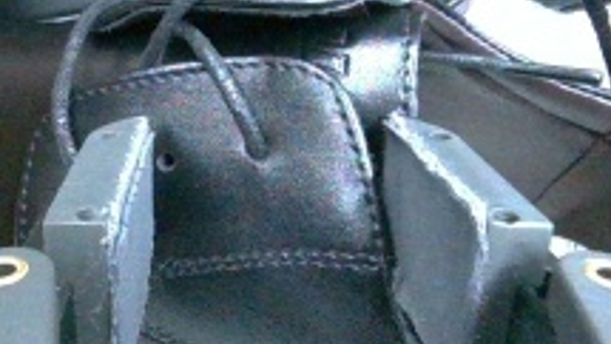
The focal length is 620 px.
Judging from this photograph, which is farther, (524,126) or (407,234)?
(524,126)

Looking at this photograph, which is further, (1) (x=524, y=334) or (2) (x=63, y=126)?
(2) (x=63, y=126)

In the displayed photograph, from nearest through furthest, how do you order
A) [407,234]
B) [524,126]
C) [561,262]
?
1. [561,262]
2. [407,234]
3. [524,126]

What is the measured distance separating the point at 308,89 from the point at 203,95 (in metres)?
0.017

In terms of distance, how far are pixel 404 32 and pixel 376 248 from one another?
3.8 cm

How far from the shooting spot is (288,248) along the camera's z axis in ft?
0.324

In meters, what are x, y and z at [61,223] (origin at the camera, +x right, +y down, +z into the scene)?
(-0.029, 0.006, 0.070)

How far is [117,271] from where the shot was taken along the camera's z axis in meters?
0.073

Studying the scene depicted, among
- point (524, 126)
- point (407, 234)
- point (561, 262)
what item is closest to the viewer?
point (561, 262)

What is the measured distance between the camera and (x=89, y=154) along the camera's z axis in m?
0.086

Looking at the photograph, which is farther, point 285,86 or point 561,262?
point 285,86

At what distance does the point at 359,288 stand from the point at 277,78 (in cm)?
3.5

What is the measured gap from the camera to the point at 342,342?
101 millimetres

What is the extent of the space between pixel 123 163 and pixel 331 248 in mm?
35

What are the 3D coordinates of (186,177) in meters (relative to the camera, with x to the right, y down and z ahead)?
(-0.020, 0.001, 0.101)

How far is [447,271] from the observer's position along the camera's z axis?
0.084m

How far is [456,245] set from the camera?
0.081 m

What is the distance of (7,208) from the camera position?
0.114 metres

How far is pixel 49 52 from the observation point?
0.134 metres

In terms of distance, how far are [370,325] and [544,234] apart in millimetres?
34

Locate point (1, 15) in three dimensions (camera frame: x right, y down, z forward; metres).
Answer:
(-0.100, -0.051, 0.187)

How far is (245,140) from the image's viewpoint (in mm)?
99
